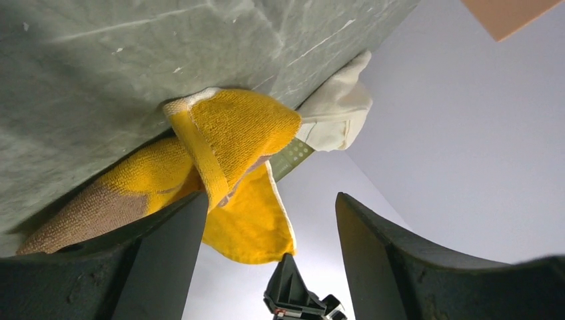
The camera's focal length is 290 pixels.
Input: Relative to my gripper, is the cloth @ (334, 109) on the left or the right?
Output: right
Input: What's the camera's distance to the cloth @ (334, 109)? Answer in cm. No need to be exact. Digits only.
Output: 49
